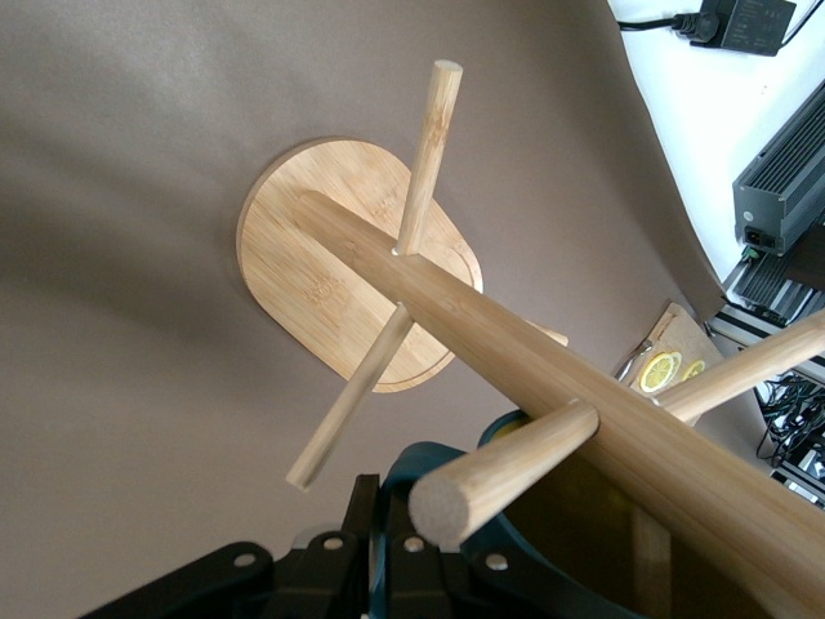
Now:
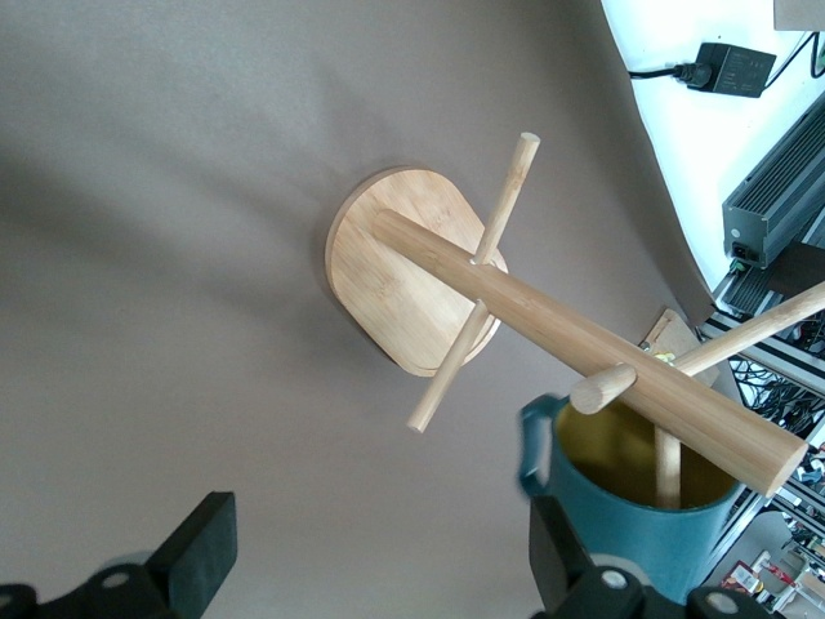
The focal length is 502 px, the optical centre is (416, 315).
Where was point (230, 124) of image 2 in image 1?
[75, 79]
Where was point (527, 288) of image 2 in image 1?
[461, 288]
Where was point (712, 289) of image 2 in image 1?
[722, 280]
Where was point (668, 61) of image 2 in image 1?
[666, 9]
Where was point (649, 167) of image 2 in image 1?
[645, 139]
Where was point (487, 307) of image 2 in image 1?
[409, 313]
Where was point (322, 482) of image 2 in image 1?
[265, 515]
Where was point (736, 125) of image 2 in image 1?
[748, 90]
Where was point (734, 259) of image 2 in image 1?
[746, 246]
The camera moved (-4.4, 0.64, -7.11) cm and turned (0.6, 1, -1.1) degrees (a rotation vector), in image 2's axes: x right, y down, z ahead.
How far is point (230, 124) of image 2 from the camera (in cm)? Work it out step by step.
Same point in image 1: (75, 79)
Lens distortion: small
Without the rotation = (75, 79) rotated by (-0.6, -1, 1.1) degrees = (68, 76)
Disparity in x = 68 - 230 = -162 px
Pixels from centre = 68 - 416 = -348 px
Depth = (focal length × move right - pixels from centre × move ahead) / disparity = (502 × (-4.4) - (-348) × (-7.11)) / (-162) = (-2208.8 - 2474.28) / (-162) = -4683.08 / (-162) = 28.9 cm
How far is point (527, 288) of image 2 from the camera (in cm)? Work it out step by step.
Same point in image 1: (461, 288)
Lens distortion: small
Without the rotation = (461, 288) rotated by (-0.6, -1, 1.1) degrees = (453, 294)
Disparity in x = 453 - 527 = -74 px
Pixels from centre = 453 - 416 = 37 px
Depth = (focal length × move right - pixels from centre × move ahead) / disparity = (502 × (-4.4) - 37 × (-7.11)) / (-74) = (-2208.8 - (-263.07)) / (-74) = -1945.73 / (-74) = 26.3 cm
